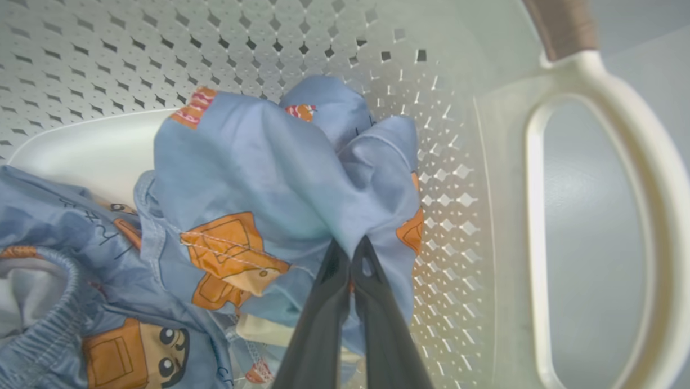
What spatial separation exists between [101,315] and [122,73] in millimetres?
114

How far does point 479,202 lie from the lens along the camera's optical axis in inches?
4.24

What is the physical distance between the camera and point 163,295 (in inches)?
5.60

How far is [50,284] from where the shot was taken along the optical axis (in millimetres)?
119

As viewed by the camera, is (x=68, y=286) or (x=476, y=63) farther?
(x=68, y=286)

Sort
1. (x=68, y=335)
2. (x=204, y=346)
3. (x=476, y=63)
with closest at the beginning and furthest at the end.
(x=476, y=63), (x=68, y=335), (x=204, y=346)

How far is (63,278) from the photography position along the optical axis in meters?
0.12

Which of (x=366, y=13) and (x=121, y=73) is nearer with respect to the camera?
(x=366, y=13)

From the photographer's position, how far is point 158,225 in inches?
4.60

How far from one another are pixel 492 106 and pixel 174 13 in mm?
120

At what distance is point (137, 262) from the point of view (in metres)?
0.14

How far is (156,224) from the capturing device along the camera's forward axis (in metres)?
0.12

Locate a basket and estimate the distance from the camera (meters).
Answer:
[155,43], 0.113 meters

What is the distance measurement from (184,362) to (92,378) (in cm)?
3.6

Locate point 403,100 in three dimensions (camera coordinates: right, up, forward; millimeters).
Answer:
(27, 43, 126)

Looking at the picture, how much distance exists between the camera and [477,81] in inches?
3.73

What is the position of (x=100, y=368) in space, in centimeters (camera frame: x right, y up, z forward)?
(-10.5, -7.5, 11.6)

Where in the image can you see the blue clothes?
[256,161]

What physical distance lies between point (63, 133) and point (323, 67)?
0.15m
